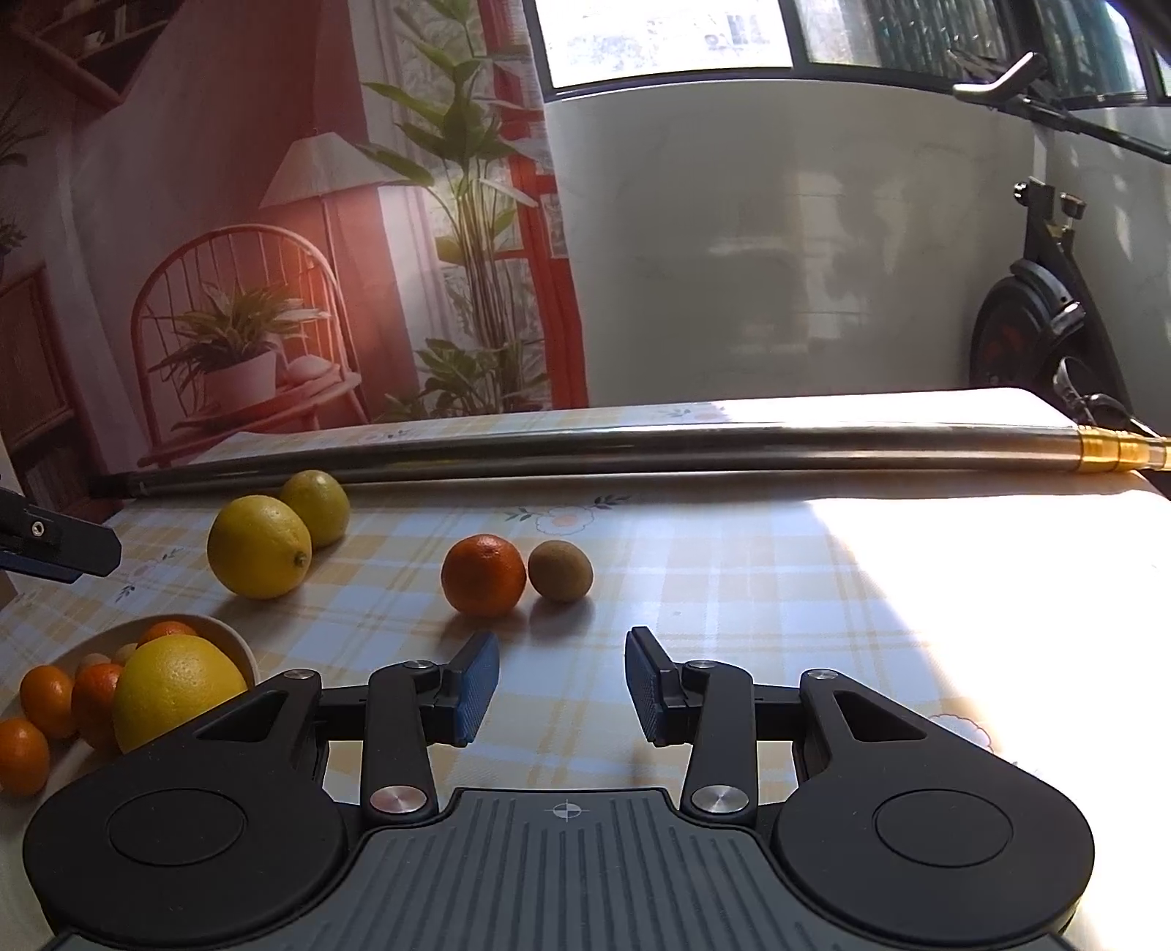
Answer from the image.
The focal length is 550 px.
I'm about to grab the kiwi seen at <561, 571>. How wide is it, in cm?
2.7
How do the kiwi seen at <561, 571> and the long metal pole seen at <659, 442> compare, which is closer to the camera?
kiwi
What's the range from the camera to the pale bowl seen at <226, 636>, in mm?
198
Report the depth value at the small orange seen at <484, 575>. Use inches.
8.6
